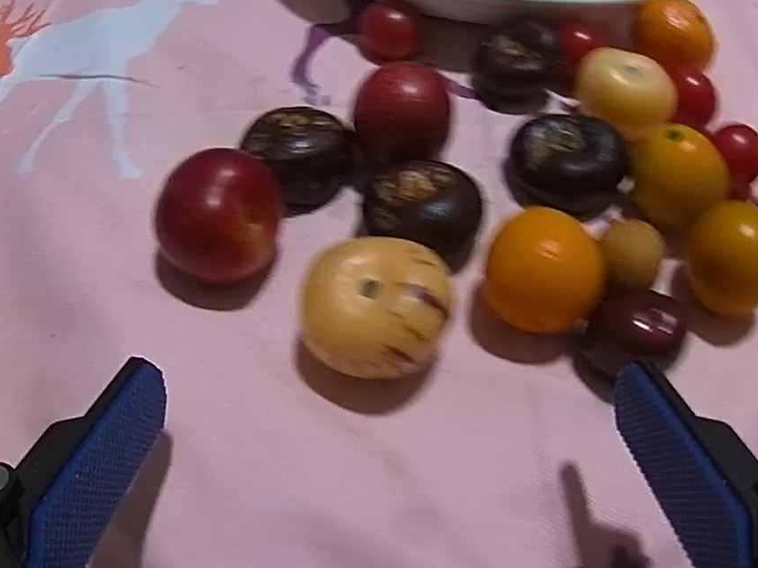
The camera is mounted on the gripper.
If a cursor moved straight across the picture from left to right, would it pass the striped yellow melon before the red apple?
No
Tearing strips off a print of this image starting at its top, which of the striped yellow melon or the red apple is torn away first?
The red apple
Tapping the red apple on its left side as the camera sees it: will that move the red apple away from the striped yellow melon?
No
